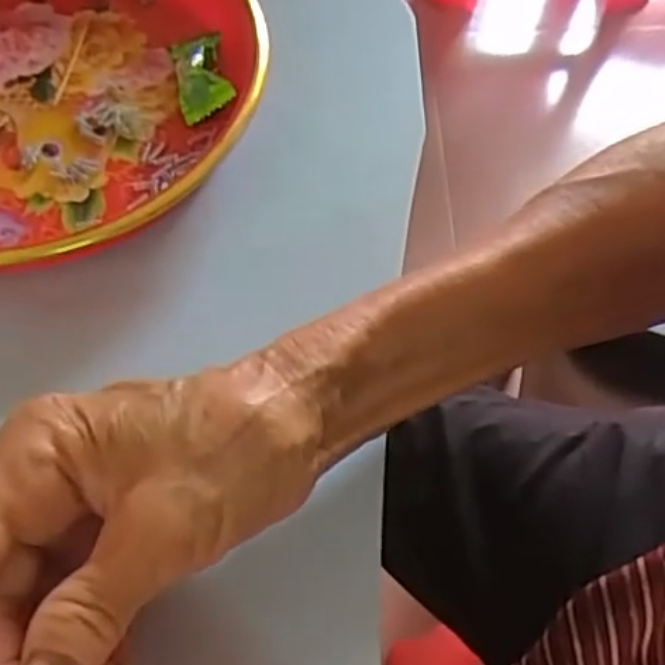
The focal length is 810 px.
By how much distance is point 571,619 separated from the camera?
42.2cm

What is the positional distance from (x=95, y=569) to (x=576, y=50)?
1.743 meters

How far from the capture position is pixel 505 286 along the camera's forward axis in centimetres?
26.4

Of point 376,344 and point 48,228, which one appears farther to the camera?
point 48,228

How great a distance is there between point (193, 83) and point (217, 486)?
229 mm

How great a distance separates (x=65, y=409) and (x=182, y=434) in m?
0.036

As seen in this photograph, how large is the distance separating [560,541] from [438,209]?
52.50 inches

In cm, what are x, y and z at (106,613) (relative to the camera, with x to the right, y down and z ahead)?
(-5.6, 7.0, 19.3)

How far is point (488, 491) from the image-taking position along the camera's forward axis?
0.476m

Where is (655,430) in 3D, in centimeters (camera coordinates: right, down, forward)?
(18.4, 5.7, 48.1)

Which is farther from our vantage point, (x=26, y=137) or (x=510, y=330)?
(x=26, y=137)

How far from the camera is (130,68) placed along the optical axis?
39.3 cm

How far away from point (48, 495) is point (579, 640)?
1.006 feet

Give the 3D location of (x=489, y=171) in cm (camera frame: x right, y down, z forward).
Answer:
(32.0, -32.9, 175.7)

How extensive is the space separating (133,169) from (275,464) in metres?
0.192

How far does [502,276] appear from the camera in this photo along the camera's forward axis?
0.264 meters

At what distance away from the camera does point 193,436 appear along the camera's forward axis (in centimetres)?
20.6

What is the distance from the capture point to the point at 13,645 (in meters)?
0.199

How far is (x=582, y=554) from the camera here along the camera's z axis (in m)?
0.456

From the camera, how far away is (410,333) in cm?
25.1

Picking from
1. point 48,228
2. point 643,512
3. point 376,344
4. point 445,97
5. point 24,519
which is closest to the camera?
point 24,519

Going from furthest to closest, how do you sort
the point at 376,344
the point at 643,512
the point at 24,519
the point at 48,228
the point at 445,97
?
1. the point at 445,97
2. the point at 643,512
3. the point at 48,228
4. the point at 376,344
5. the point at 24,519

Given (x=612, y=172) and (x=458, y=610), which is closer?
(x=612, y=172)
